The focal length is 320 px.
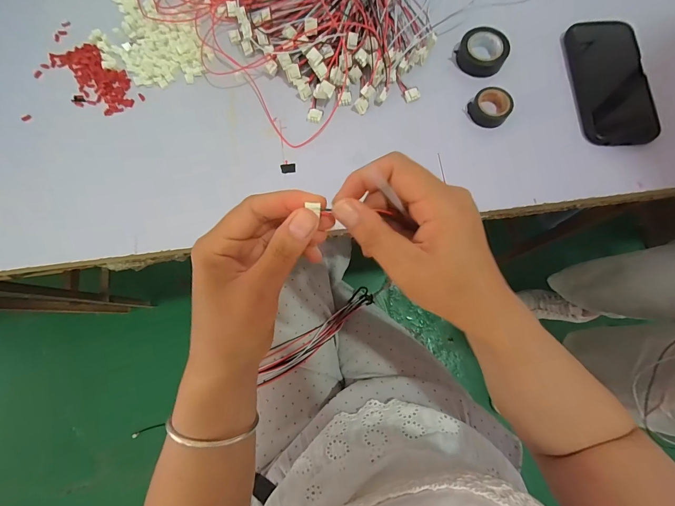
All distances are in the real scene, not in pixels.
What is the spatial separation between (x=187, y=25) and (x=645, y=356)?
0.975 m

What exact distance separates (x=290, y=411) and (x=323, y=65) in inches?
18.19

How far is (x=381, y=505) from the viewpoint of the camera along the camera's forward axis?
252mm

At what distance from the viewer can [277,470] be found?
16.24 inches

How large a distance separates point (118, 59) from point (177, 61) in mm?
80

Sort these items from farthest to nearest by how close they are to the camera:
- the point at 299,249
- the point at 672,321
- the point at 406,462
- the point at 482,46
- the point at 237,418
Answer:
the point at 672,321 → the point at 482,46 → the point at 406,462 → the point at 237,418 → the point at 299,249

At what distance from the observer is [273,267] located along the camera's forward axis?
197mm

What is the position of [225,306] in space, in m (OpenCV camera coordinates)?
(-0.070, 0.033, 0.201)

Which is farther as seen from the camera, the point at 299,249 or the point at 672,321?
the point at 672,321

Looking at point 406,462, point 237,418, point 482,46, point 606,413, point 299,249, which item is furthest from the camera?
point 482,46

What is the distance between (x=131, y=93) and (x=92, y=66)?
0.228 feet

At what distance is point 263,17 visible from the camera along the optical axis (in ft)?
1.380

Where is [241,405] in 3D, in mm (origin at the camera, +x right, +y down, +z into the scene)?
(-73, 116, 245)

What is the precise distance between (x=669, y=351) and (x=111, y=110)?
97.6cm

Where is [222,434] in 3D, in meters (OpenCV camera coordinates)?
(-0.085, 0.134, 0.239)

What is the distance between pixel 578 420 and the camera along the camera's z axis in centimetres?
26.4

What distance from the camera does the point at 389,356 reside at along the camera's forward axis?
520 mm

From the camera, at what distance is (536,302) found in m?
1.089

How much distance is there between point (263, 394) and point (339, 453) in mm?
134

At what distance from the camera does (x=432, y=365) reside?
515 millimetres

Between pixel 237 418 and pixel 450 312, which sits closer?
pixel 450 312

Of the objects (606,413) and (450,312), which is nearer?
(450,312)

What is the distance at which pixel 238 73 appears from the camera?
1.357ft
